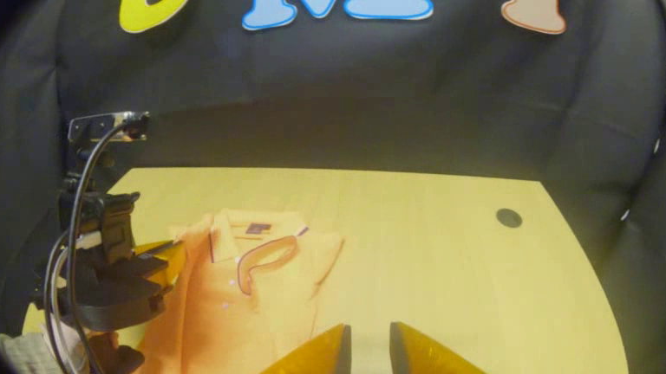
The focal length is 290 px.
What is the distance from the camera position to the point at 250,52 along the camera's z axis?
49.7 cm

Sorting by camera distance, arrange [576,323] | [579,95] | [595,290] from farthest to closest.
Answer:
[579,95]
[595,290]
[576,323]

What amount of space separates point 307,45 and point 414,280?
1.655ft

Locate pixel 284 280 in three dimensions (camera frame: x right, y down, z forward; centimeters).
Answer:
(-7.1, 14.4, 36.1)

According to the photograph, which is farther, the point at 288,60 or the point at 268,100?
the point at 268,100

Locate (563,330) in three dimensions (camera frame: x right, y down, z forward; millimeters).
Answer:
(314, 223, 235)

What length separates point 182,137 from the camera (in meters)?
0.638

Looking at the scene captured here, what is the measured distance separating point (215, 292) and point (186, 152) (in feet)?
1.559

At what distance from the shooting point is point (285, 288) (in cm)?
34.9

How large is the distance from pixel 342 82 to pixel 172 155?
500 millimetres

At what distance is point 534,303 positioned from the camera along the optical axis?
11.36 inches

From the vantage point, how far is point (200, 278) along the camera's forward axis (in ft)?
1.198

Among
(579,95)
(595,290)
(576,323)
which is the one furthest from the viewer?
(579,95)

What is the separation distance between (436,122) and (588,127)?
0.355 meters

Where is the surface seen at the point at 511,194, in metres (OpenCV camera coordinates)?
(0.385, 0.012, 0.515)

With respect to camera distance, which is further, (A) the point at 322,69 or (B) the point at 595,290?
(A) the point at 322,69

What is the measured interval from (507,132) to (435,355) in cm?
55.9

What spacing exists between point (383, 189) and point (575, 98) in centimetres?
48.9

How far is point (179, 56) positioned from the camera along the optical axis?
1.695 feet

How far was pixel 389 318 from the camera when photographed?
0.309m

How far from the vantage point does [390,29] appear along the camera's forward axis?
0.424 metres

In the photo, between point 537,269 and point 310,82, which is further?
point 310,82

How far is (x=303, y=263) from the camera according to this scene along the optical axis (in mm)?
387
